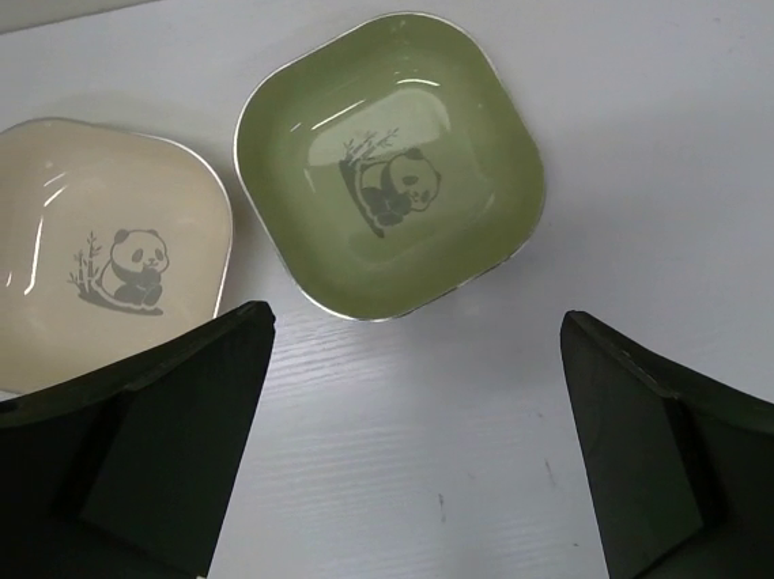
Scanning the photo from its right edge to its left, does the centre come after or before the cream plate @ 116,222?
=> before
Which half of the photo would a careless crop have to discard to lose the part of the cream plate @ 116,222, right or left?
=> left
